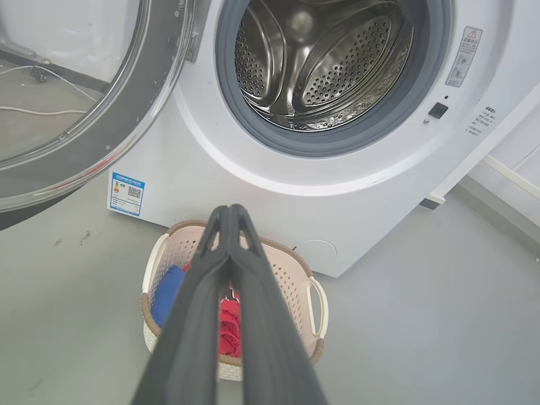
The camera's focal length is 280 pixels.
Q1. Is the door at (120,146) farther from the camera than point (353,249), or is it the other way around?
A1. point (353,249)

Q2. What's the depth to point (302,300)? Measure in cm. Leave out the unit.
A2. 54.9

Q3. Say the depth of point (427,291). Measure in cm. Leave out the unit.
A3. 92.6

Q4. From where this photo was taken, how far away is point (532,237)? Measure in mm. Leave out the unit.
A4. 1562

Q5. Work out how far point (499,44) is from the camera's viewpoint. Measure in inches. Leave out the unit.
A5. 15.7

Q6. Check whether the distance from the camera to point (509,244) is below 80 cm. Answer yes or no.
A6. no

